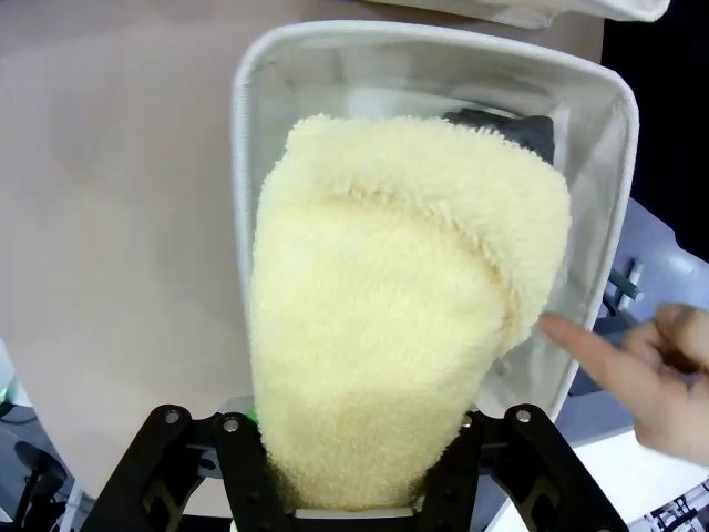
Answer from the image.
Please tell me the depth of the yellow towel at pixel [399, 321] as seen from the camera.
79 millimeters
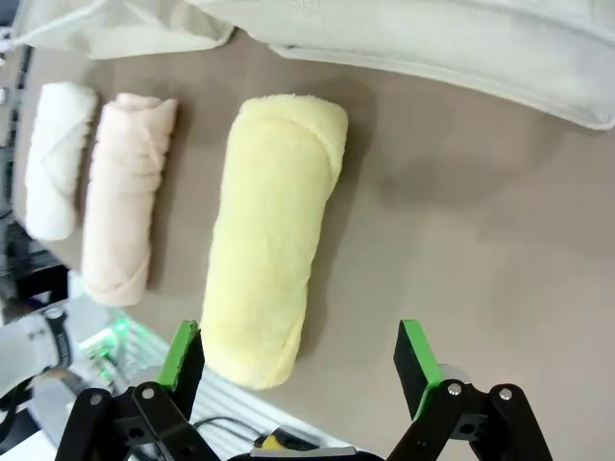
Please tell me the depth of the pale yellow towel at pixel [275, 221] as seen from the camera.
214 millimeters
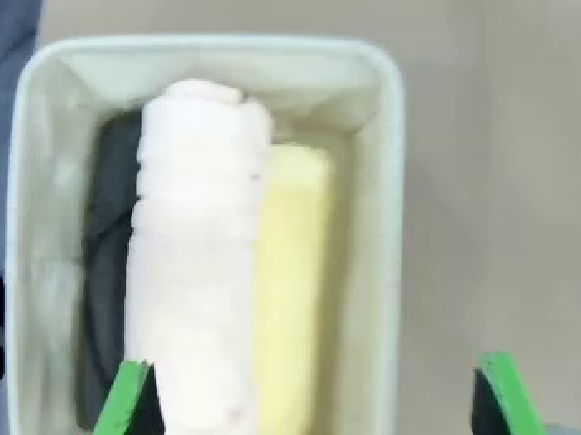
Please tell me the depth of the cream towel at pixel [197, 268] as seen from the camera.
315 millimeters
